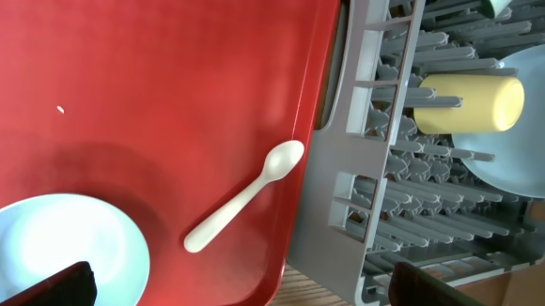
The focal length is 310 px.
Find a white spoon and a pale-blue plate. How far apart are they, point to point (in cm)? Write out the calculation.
White spoon: at (243, 195), depth ≈ 30.4 cm
Pale-blue plate: at (498, 161), depth ≈ 40.0 cm
Gap across the image ≈ 33.9 cm
Depth gap = 40.0 - 30.4 = 9.6 cm
Total distance = sqrt(gap across the image^2 + depth gap^2) = sqrt(33.9^2 + 9.6^2) = 35.2 cm
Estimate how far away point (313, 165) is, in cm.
33.3
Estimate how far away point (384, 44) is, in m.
0.30
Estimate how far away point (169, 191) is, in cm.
27.8
